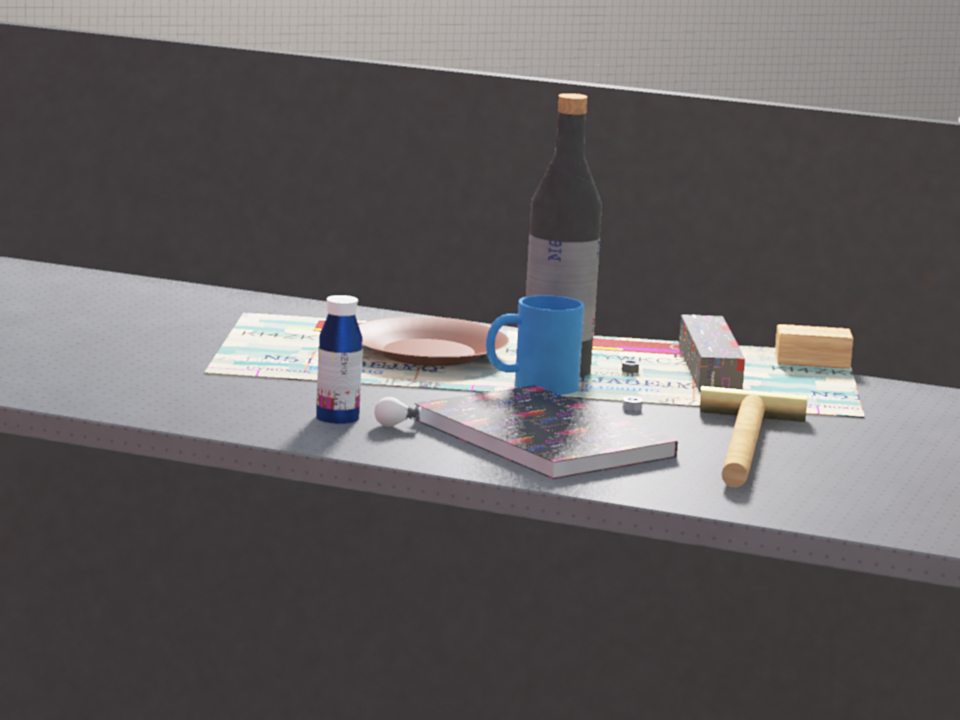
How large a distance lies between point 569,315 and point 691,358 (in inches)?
7.61

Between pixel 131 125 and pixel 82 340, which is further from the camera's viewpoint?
pixel 131 125

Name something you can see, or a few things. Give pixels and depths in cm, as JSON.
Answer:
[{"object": "hammer", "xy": [748, 422], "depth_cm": 264.7}, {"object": "mug", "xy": [543, 343], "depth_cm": 278.3}]

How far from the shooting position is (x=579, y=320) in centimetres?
279.4

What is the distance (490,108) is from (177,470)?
2.302ft

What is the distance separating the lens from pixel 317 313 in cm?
310.3

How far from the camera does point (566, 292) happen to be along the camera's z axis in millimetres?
2842

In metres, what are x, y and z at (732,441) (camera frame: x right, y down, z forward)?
(0.246, 0.080, 2.592)

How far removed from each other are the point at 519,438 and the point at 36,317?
2.320 ft

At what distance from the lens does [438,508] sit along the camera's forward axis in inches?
140.12

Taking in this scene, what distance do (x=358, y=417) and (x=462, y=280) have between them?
0.823m

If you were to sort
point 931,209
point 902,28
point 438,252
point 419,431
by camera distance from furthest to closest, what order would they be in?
point 902,28 > point 438,252 > point 931,209 > point 419,431

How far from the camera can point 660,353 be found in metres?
2.994

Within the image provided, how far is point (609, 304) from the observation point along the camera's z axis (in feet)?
11.187

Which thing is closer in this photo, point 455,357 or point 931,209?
point 455,357

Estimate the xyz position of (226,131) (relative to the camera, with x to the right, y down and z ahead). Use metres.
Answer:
(-0.338, -0.305, 3.545)

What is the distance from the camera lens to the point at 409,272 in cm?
349.8

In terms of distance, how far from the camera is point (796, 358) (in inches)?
116.89
